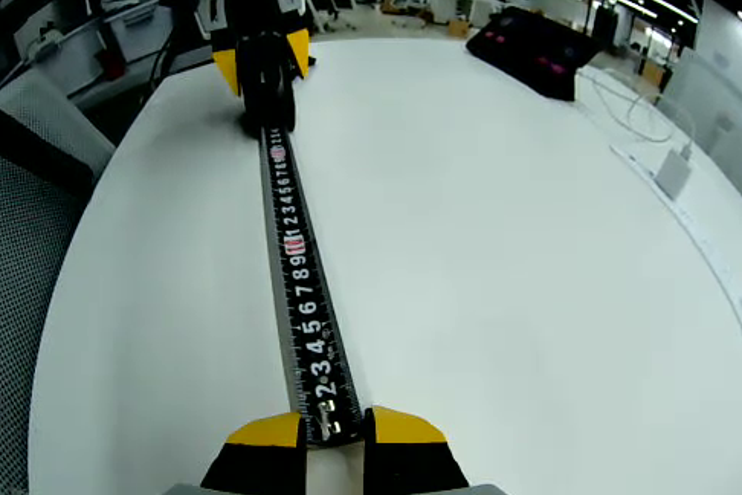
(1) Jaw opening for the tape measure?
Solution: 2.5 centimetres
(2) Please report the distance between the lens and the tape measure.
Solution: 13.0 centimetres
